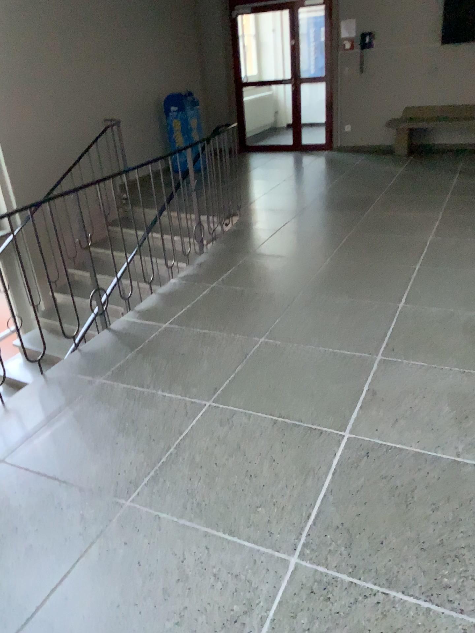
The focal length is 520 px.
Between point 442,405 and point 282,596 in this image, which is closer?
point 282,596

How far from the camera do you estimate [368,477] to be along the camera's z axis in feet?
6.65

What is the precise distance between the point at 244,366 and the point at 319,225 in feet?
7.88

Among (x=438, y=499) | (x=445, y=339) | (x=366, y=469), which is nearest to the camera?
(x=438, y=499)

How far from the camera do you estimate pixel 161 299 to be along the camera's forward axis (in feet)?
12.3

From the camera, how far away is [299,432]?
2.31 m

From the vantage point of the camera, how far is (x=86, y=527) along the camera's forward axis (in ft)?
6.33

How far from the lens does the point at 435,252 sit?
161 inches

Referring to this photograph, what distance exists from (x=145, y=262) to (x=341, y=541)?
3193 millimetres

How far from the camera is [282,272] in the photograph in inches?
157

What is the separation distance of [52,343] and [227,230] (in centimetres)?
232

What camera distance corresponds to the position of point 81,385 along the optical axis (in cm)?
279

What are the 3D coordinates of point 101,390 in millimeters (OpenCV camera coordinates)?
(-707, 425, 2742)

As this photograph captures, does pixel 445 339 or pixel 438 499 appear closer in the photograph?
pixel 438 499

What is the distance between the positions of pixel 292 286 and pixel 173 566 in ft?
7.58

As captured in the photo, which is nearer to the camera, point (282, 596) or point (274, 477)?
point (282, 596)

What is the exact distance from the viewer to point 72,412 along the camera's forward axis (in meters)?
2.59

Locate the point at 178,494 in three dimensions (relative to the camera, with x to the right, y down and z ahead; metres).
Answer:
(-0.23, 0.72, 2.04)

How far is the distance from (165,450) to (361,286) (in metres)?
1.94

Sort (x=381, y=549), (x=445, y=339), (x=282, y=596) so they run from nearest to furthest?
(x=282, y=596)
(x=381, y=549)
(x=445, y=339)

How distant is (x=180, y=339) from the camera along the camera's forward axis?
125 inches

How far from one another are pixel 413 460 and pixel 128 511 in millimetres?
1130

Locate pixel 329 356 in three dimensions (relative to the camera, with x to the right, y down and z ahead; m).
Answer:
(0.51, 0.25, 2.86)
